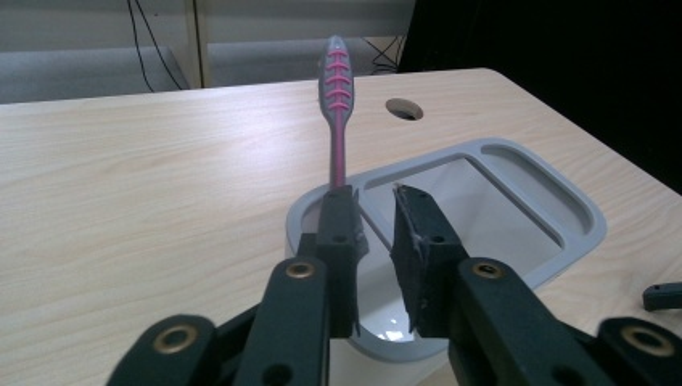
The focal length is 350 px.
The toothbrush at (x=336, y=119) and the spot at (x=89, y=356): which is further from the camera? I'd go with the spot at (x=89, y=356).
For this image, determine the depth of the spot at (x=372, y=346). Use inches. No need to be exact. 4in, roughly.
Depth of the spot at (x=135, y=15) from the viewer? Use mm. Looks like 1149mm.
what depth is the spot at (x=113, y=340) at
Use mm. Somewhere near 193mm.
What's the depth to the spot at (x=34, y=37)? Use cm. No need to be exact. 106cm or so.
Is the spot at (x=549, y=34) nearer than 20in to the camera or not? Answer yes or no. no
